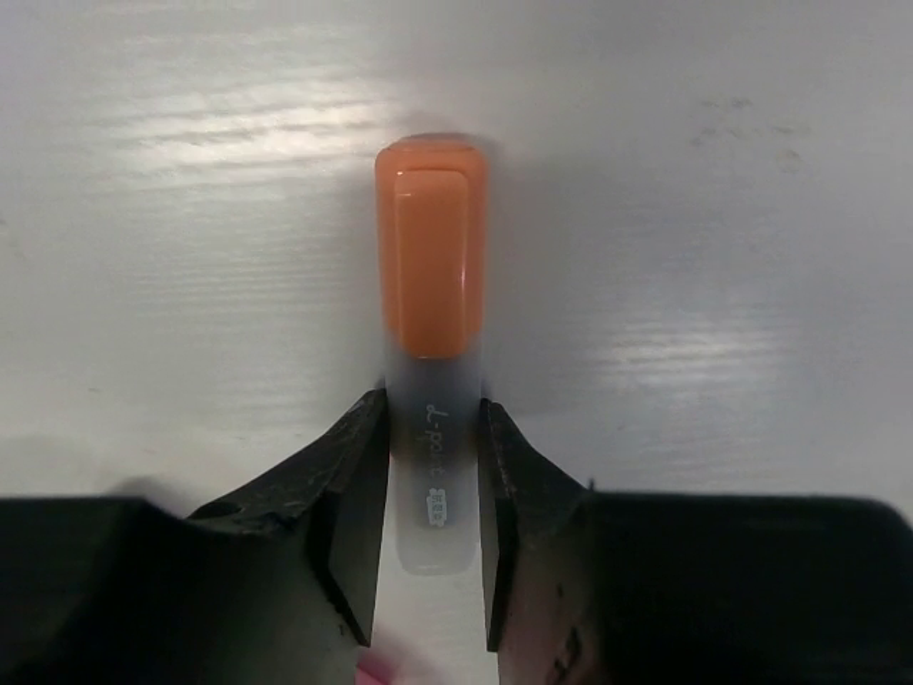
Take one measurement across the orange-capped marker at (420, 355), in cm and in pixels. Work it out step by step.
True size ≈ 2.2 cm
Endpoints: (387, 355), (480, 355)
Size in the image = 480 - 387 = 93 px
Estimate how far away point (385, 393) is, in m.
0.143
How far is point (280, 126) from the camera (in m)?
0.121
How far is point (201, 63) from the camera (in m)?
0.115
